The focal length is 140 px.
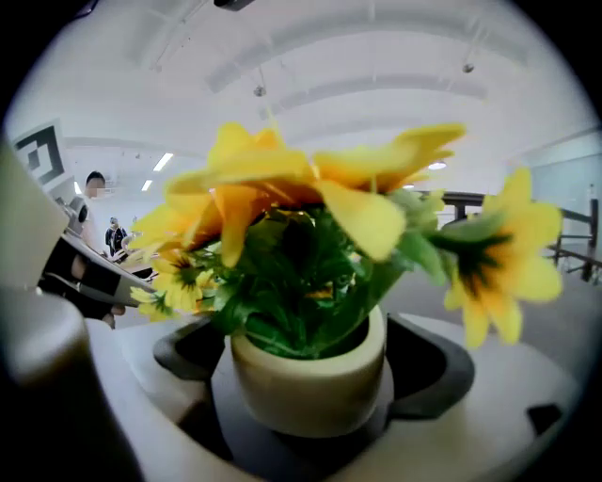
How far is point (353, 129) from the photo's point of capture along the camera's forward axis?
329.9cm

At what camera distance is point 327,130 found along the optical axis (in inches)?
134.05

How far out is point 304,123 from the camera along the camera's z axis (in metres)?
3.17

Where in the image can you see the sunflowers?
(302,188)

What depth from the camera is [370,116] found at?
277.7 cm

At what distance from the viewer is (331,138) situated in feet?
12.18

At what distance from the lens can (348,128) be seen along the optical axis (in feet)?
10.78
